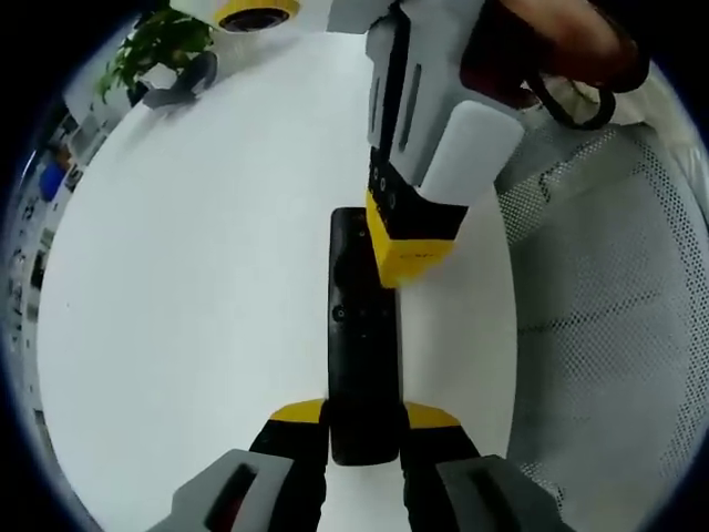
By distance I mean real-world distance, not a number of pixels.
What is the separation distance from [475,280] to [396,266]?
76 mm

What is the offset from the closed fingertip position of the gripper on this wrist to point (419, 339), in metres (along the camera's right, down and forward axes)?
(0.034, -0.019, 0.008)

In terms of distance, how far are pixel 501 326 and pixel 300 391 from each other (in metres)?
0.131

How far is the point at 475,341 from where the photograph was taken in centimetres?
13.1

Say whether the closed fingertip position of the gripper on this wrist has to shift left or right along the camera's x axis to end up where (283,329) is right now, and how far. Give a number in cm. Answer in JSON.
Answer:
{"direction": "left", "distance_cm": 4.7}

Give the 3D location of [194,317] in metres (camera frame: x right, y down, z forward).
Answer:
(-0.122, 0.023, 0.134)

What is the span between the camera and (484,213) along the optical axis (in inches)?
6.20

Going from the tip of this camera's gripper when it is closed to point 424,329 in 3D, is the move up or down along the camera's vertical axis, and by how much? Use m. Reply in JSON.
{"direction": "up", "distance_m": 0.024}

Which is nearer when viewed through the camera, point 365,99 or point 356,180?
point 356,180

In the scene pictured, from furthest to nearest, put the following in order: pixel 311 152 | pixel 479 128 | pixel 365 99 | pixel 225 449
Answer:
pixel 365 99
pixel 311 152
pixel 225 449
pixel 479 128

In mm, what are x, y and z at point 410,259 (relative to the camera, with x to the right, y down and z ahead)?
(17, -10, 90)

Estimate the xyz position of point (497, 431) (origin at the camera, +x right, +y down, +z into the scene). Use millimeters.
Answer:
(86, 96, 114)

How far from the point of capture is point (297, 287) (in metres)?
0.141

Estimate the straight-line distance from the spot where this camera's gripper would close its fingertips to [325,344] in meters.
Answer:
0.028

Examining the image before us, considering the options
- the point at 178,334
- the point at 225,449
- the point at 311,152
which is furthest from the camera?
the point at 311,152

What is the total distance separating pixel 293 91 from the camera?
0.702 feet

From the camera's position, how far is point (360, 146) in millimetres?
176

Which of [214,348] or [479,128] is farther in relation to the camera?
[214,348]

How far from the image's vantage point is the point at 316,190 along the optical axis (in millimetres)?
162

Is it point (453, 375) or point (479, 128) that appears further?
point (453, 375)

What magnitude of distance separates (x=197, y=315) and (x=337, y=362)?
0.356 ft

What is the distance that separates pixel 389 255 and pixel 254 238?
111 millimetres

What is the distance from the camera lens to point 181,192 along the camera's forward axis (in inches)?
6.58

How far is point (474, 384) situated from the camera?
0.406 ft

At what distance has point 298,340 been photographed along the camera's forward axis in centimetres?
13.2

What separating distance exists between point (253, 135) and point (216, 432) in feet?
0.872

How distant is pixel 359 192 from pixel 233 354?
141 millimetres
